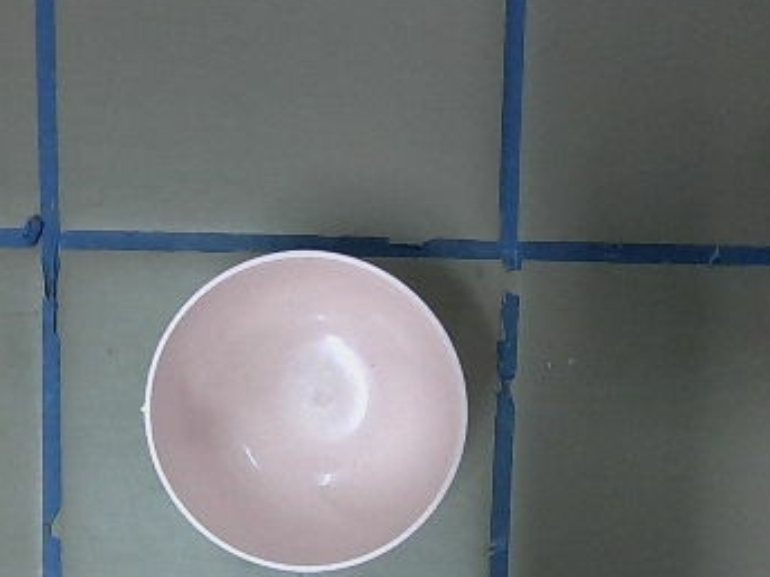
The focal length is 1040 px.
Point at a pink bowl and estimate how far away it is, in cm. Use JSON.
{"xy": [307, 405], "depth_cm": 53.6}
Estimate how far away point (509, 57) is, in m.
0.52
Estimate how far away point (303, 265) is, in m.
0.48
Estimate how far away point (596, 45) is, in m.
0.52
